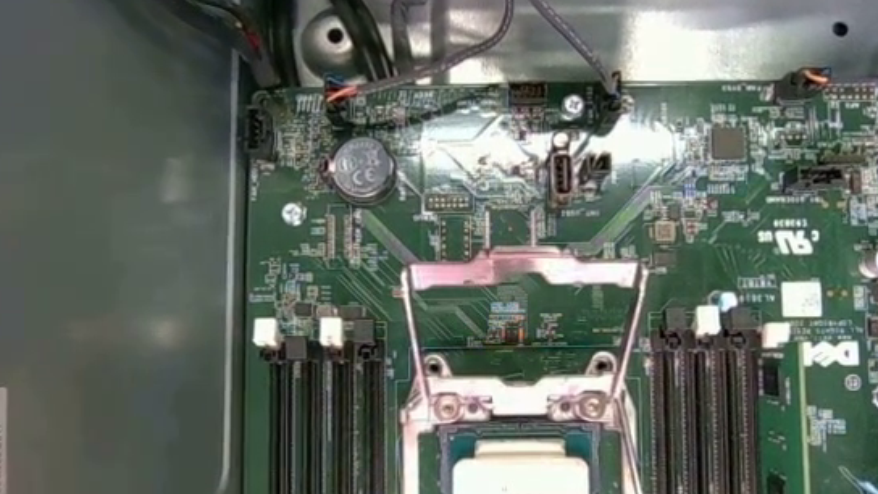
For a 1 cm opening, is the round coin battery narrow enough? Return a boolean.
False
Could you estimate how far the round coin battery is from the camera (centimeters)?
20.9
